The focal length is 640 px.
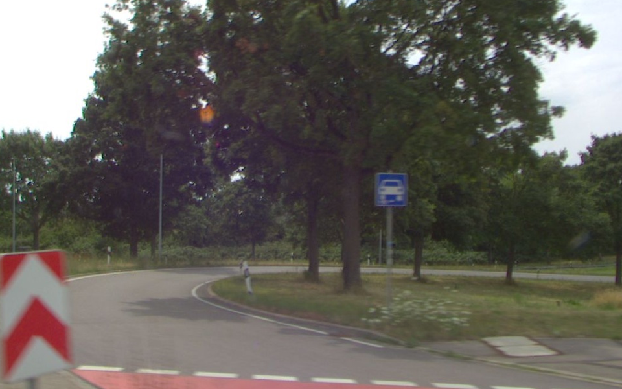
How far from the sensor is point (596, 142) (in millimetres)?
60848

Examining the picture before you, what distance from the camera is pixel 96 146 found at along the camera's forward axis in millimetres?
41758

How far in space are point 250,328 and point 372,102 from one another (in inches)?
256

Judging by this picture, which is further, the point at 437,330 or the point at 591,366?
the point at 437,330

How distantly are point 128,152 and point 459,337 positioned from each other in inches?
1579

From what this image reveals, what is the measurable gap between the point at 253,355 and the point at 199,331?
2.56m

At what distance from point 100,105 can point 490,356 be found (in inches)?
1613

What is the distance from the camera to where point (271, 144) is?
22.9m

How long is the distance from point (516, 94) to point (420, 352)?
942 centimetres

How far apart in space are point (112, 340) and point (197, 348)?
4.79ft

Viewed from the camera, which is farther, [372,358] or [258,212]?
[258,212]

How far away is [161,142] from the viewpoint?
66.1 ft

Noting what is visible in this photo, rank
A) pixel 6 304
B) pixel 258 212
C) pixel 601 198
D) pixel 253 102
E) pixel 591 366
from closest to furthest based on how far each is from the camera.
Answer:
pixel 6 304, pixel 591 366, pixel 253 102, pixel 601 198, pixel 258 212

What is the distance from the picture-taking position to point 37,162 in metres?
56.5

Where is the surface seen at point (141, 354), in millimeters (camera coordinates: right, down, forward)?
(-2390, 2165, 8646)

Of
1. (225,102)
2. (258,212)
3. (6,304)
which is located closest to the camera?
(6,304)

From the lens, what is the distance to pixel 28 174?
180 ft

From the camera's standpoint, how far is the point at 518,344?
11.1 m

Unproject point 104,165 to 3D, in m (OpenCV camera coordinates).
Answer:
(-13.91, -1.93, 41.60)

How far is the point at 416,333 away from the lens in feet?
37.9

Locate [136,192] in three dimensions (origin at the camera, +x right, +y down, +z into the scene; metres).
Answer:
(-12.68, -0.13, 45.05)

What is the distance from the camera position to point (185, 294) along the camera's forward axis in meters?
21.8
